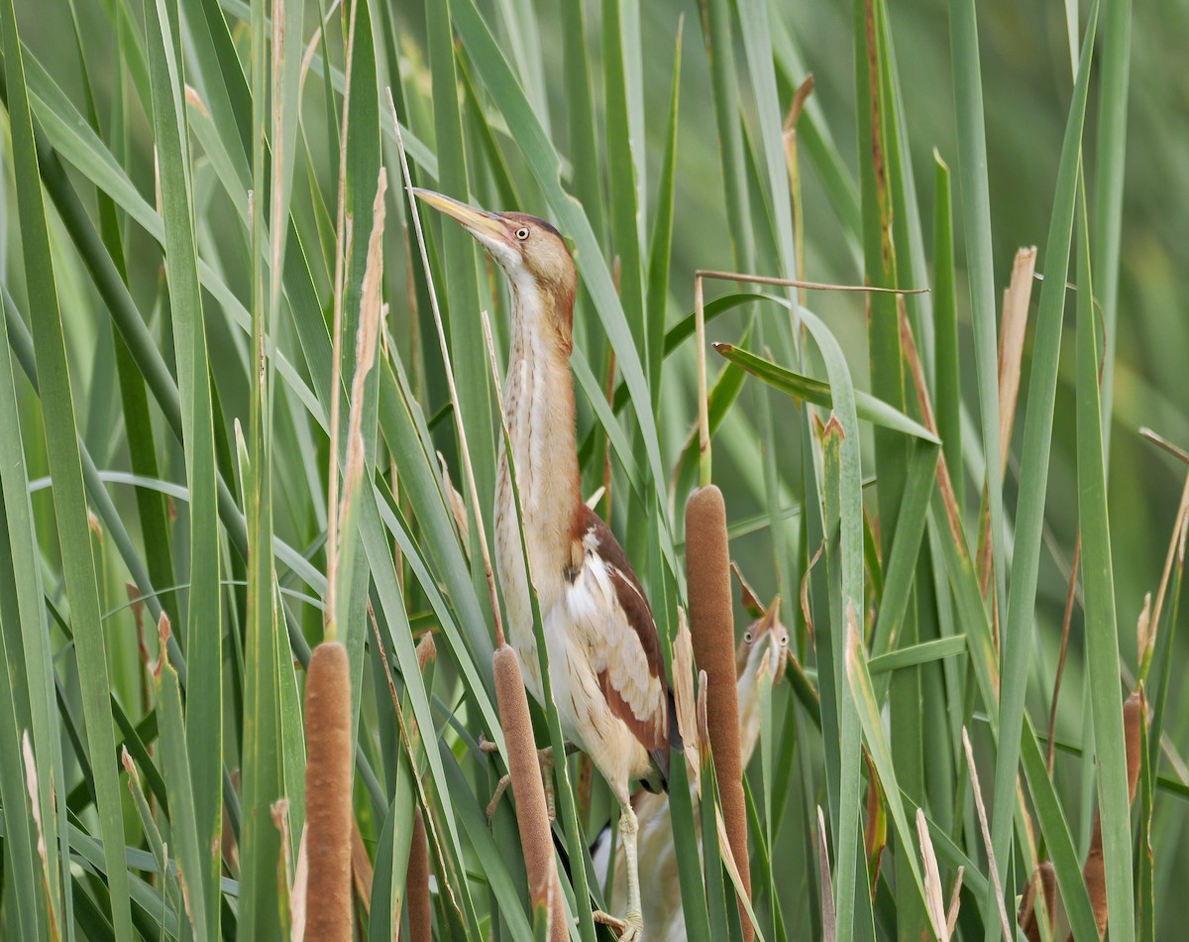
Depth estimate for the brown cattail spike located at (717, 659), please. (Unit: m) 0.729 m
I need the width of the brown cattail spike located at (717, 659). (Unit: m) 0.015 m
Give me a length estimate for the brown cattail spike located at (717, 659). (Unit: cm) 18.5 cm
